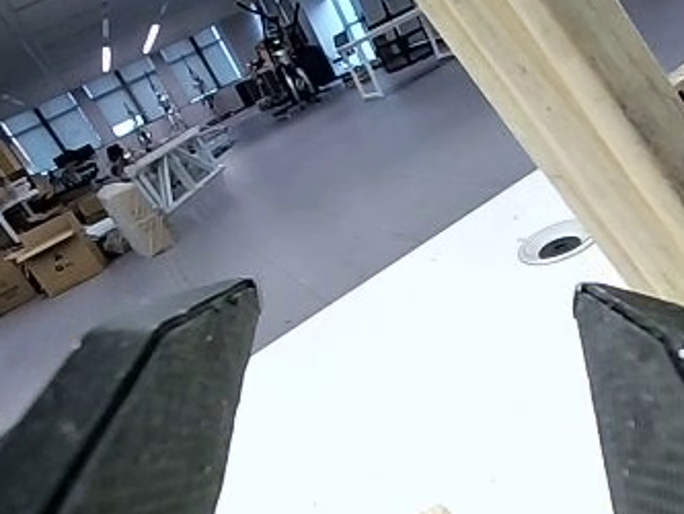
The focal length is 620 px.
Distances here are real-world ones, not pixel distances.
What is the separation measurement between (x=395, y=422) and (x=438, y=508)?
0.335 ft

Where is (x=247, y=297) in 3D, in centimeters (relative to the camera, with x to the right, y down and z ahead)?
(-1.4, 0.6, 10.0)

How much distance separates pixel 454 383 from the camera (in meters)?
0.337

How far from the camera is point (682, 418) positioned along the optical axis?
0.060m

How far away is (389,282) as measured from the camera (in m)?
0.496

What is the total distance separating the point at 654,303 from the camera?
0.080 metres

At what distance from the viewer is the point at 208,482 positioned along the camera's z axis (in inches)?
3.27

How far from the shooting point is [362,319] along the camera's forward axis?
1.506 feet

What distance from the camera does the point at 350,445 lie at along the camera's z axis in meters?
0.334

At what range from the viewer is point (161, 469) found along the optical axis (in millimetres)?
71

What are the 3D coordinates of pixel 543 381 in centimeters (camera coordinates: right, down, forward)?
(10.1, 6.3, 30.0)

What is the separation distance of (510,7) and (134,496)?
0.111 meters

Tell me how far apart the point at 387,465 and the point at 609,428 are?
0.237 m

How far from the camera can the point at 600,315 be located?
0.281 ft

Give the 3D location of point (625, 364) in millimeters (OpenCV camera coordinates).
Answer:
(37, 14, 76)
